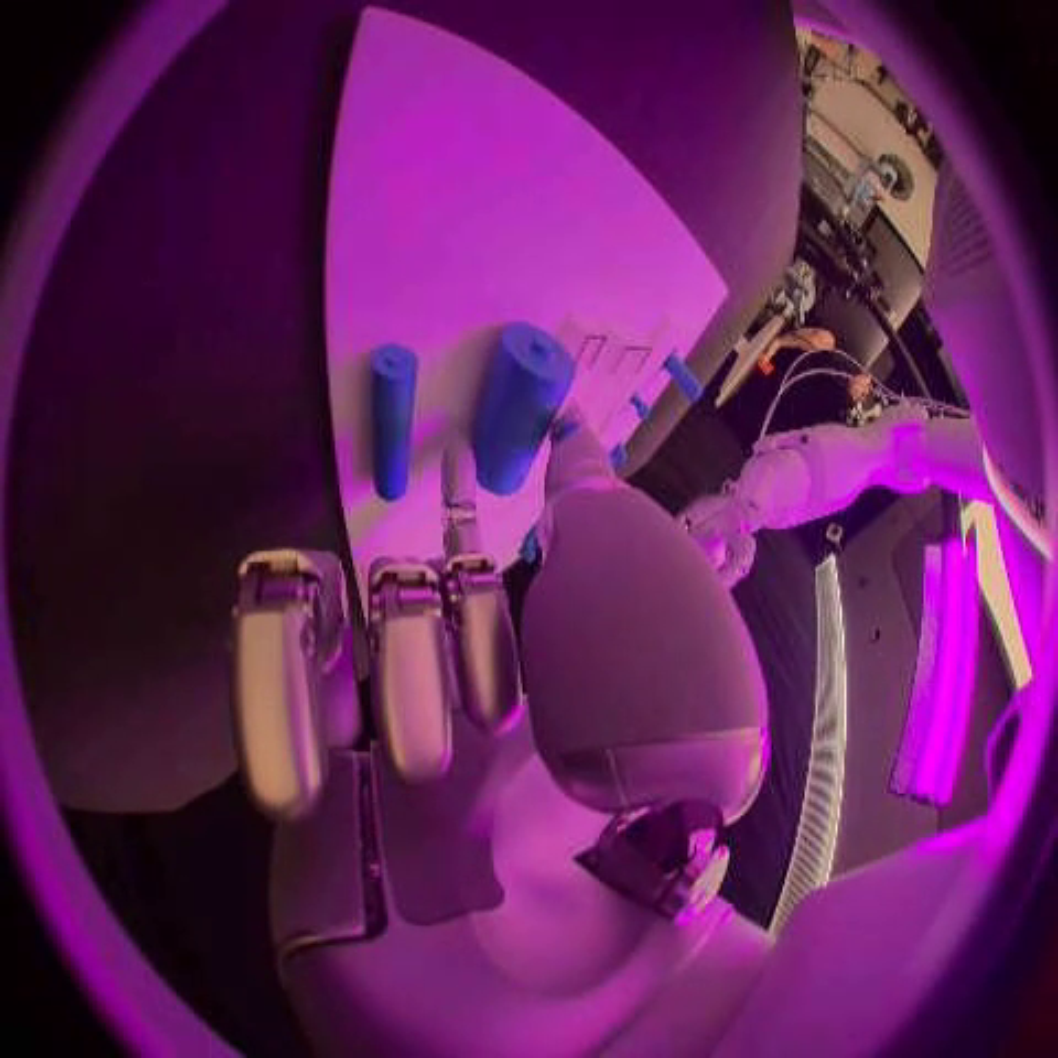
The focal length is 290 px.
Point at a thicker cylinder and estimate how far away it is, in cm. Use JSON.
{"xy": [519, 402], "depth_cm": 11.1}
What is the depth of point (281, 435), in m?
0.076
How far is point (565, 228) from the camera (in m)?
0.091
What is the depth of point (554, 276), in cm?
10.7
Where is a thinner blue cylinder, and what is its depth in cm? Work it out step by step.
Position in the image: (395, 417)
Edge pixels: (392, 344), (392, 499)
Size in the image = 499 − 344 = 155 px
True size ≈ 4.8 cm
Distance from the camera = focal length × true size / size in the image = 290 × 4.8 / 155 = 9.0 cm
